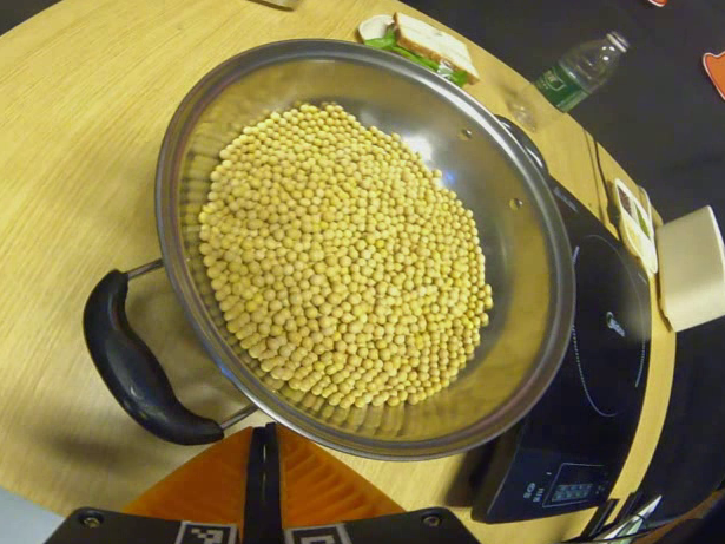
Which has the lower depth value, pixel x=314, y=123 or pixel x=151, y=244?
(1) pixel x=314, y=123 (2) pixel x=151, y=244
2
How much is the distance from pixel x=314, y=123 to the steel pot located at x=519, y=210?
(1) 112 millimeters (2) 164 millimeters
2
Could you tell me how far apart pixel x=173, y=447 and the sandwich located at x=430, y=45 really are?
(1) 273 millimeters (2) 734 millimeters (3) 448 millimeters
3
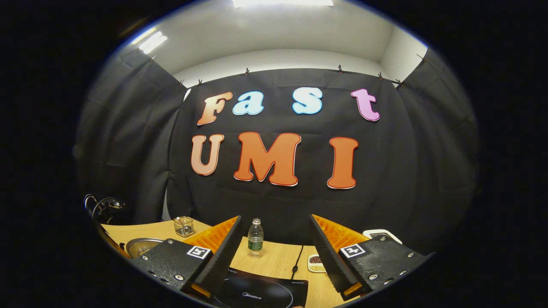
Which has the lower depth value, pixel x=344, y=116 or the bottle located at x=255, y=237?
(1) the bottle located at x=255, y=237 (2) pixel x=344, y=116
1
How much is the distance from pixel x=239, y=100 to the bottle located at x=255, y=237?
(1) 517 millimeters (2) 873 millimeters
2
Could you tell me how far apart pixel x=344, y=116 and pixel x=293, y=181 really are?
(1) 488 millimeters (2) 240 millimeters
1
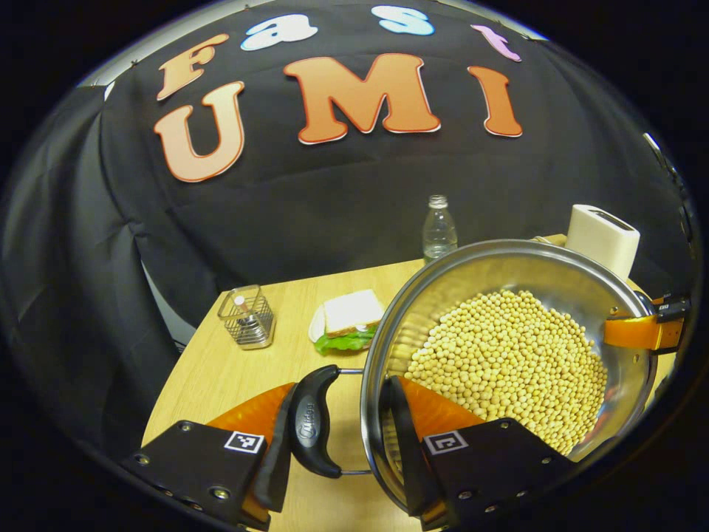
Which has the lower depth value, the steel pot located at x=461, y=295 or pixel x=410, y=428?
(1) pixel x=410, y=428 (2) the steel pot located at x=461, y=295
1
How much is the distance from the steel pot located at x=461, y=295 to pixel x=469, y=355?
(1) 61 millimeters (2) 40 millimeters
1
Could you tell me how far apart pixel x=541, y=277 and pixel x=457, y=428 really are?
(1) 302 millimeters (2) 188 millimeters
2
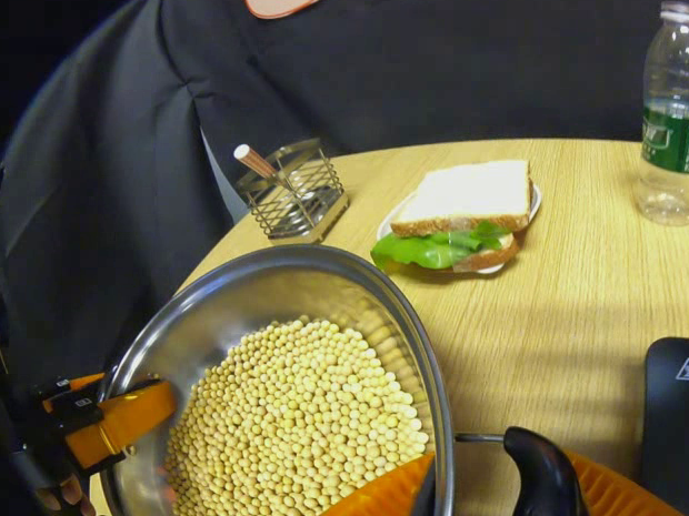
Which has the lower depth value, pixel x=210, y=256 or pixel x=460, y=418?
(1) pixel x=460, y=418 (2) pixel x=210, y=256
1
How much is the distance from pixel x=607, y=108 to pixel x=217, y=287?
(1) 528 millimeters (2) 303 millimeters
1
Could you tell me how far apart pixel x=210, y=256 and pixel x=317, y=191 really are?
(1) 389 millimeters (2) 212 millimeters
2
